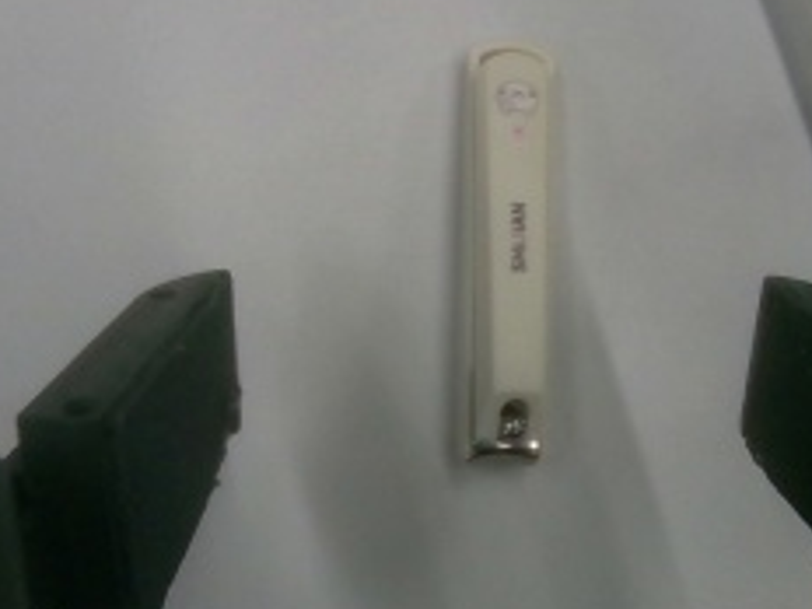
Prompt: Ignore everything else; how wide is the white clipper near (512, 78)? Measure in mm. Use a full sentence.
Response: The white clipper near (512, 78) is roughly 13 mm across.

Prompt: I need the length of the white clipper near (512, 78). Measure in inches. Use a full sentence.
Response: Measured along its longest side, the white clipper near (512, 78) is about 2.7 in.

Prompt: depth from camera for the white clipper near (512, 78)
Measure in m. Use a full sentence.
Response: The white clipper near (512, 78) sits 0.130 m from the camera.

